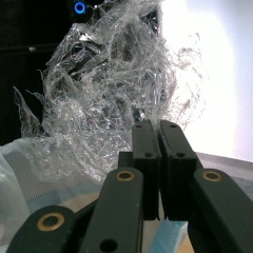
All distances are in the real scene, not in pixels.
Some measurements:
**Question:** Next, the distance between the point at (11, 124) and the point at (231, 51).
**Answer:** ~139.8 centimeters

**Question:** Please determine how far apart the point at (223, 63) and the point at (14, 72) are.
**Answer:** ~128.5 centimeters

**Question:** Can you tell how far the point at (11, 124) is from the camera?
**Answer:** ~118.5 centimeters

**Question:** I want to know how far the point at (223, 63) is from the camera.
**Answer:** ~152.8 centimeters

**Question:** I need to know if the point at (241, 198) is closer than 4 centimeters to the camera.
**Answer:** no

